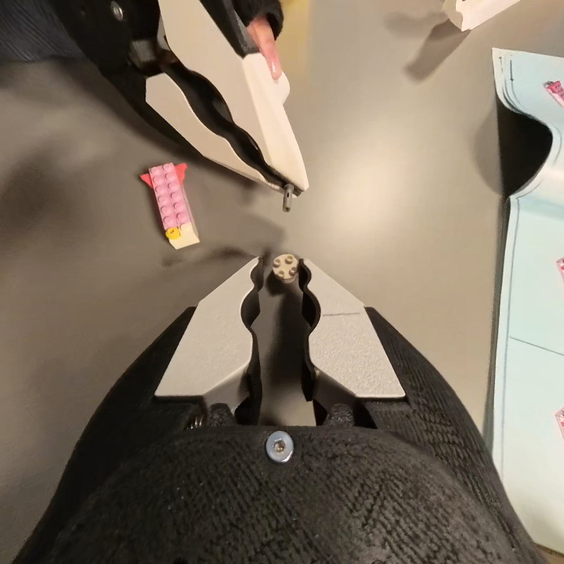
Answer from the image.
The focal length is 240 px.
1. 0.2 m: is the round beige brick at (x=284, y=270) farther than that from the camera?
No
